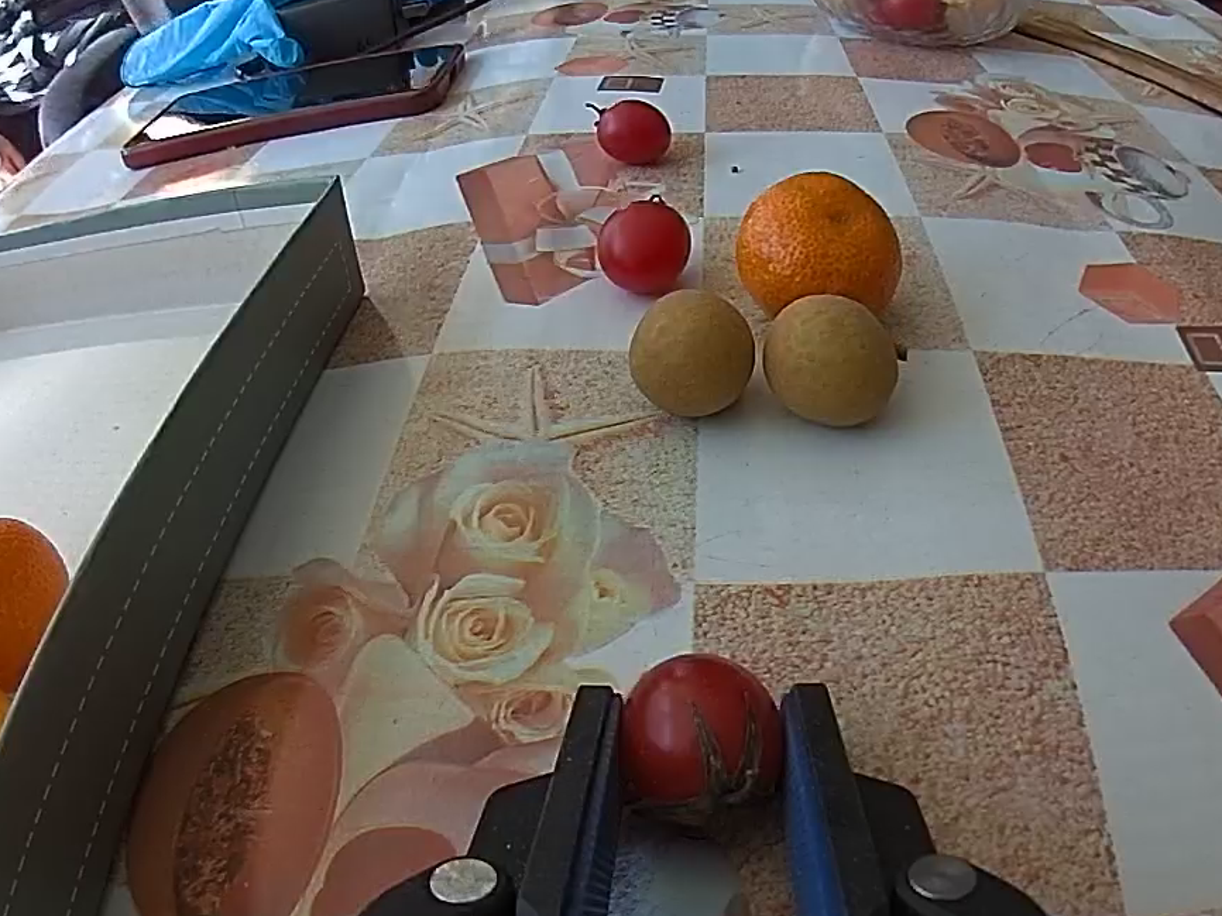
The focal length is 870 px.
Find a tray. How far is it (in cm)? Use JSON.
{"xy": [102, 380], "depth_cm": 19.4}
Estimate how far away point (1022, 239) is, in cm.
22.9
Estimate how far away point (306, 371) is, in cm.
18.4
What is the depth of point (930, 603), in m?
0.143
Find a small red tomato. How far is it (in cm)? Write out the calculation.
Pixel: (699, 736)
Endpoints: (701, 654), (701, 815)
Size in pixels = 815 - 654 = 161 px
Physical size ≈ 2.1 cm
Depth = focal length · physical size / size in pixels = 870 · 2.1 / 161 = 11.3 cm
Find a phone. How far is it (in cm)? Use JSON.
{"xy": [368, 86], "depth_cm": 32.6}
